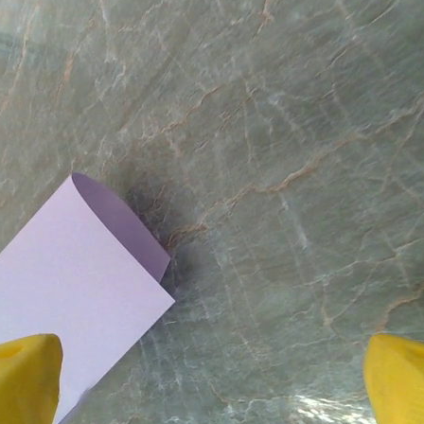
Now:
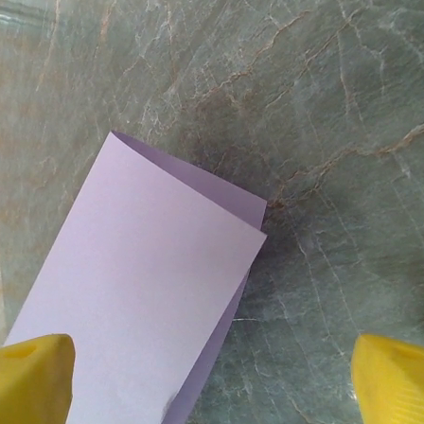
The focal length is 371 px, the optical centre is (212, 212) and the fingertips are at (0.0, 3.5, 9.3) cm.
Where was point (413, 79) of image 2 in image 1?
[288, 141]
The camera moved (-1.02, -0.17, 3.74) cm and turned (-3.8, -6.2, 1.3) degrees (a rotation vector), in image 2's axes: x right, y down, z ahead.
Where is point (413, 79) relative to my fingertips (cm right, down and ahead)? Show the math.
Match in image 1: (288, 141)
Lens distortion: small
Corrected for the turn = (288, 141) rotated by (3.8, 6.2, -1.3) degrees = (330, 110)
Shift in x = 330 - 413 = -83 px
Pixels from centre = 330 - 212 = 118 px
Depth = (focal length * move right - pixels from centre * move ahead) / shift = (371 * (-1.02) - 118 * 3.74) / (-83) = (-378.42 - 441.32) / (-83) = -819.74 / (-83) = 9.9 cm
Right of the camera = (x - centre x) * depth / focal length = (413 - 212) * 9.9 / 371 = 5.4 cm
Down from the camera = (y - centre y) * depth / focal length = (79 - 212) * 9.9 / 371 = -3.5 cm
Offset = (right, down, depth) - fingertips = (5.4, -3.5, 9.9) - (0.0, 3.5, 9.3) = (5.4, -7.0, 0.6) cm
Would the fingertips close on that exact spot? no
